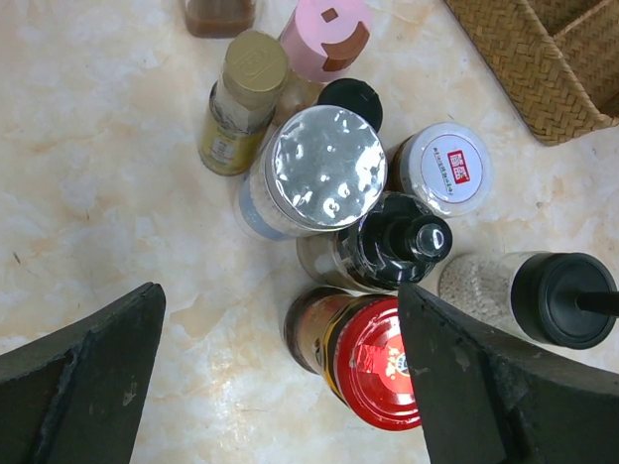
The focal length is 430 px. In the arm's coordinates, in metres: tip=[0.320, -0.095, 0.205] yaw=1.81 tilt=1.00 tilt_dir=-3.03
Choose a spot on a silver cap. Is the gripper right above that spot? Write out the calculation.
Silver cap: at (325, 156)
Spot straight below the gripper: (231, 291)
Error right in the picture ≈ 0.029 m
Error up in the picture ≈ 0.062 m
Picture right, in the arm's axes = (cos(yaw), sin(yaw)) = (cos(1.81), sin(1.81)) = (-0.237, 0.972)
Picture up, in the arm's axes = (-sin(yaw), cos(yaw)) = (-0.972, -0.237)
Move = error right × picture right + error up × picture up = 0.029 × (-0.237, 0.972) + 0.062 × (-0.972, -0.237) = (-0.067, 0.013) m
Target = tip + move = (0.320, -0.095) + (-0.067, 0.013) = (0.253, -0.082) m
Length of the move = √((-0.067)² + 0.013²) = 0.068 m
Lined up (within 0.02 m)? 0.068 ≥ 0.02, so no
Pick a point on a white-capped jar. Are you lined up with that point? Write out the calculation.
White-capped jar: at (439, 169)
Spot straight below the gripper: (231, 291)
Error right in the picture ≈ 0.120 m
Error up in the picture ≈ 0.077 m
Picture right, in the arm's axes = (cos(yaw), sin(yaw)) = (cos(1.81), sin(1.81)) = (-0.237, 0.972)
Picture up, in the arm's axes = (-sin(yaw), cos(yaw)) = (-0.972, -0.237)
Move = error right × picture right + error up × picture up = 0.120 × (-0.237, 0.972) + 0.077 × (-0.972, -0.237) = (-0.103, 0.098) m
Target = tip + move = (0.320, -0.095) + (-0.103, 0.098) = (0.217, 0.003) m
Length of the move = √((-0.103)² + 0.098²) = 0.142 m
Lined up (within 0.02 m)? 0.142 ≥ 0.02, so no
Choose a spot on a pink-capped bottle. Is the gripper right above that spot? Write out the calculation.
Pink-capped bottle: at (325, 35)
Spot straight below the gripper: (231, 291)
Error right in the picture ≈ 0.041 m
Error up in the picture ≈ 0.146 m
Picture right, in the arm's axes = (cos(yaw), sin(yaw)) = (cos(1.81), sin(1.81)) = (-0.237, 0.972)
Picture up, in the arm's axes = (-sin(yaw), cos(yaw)) = (-0.972, -0.237)
Move = error right × picture right + error up × picture up = 0.041 × (-0.237, 0.972) + 0.146 × (-0.972, -0.237) = (-0.152, 0.005) m
Target = tip + move = (0.320, -0.095) + (-0.152, 0.005) = (0.168, -0.090) m
Length of the move = √((-0.152)² + 0.005²) = 0.152 m
Lined up (within 0.02 m)? 0.152 ≥ 0.02, so no
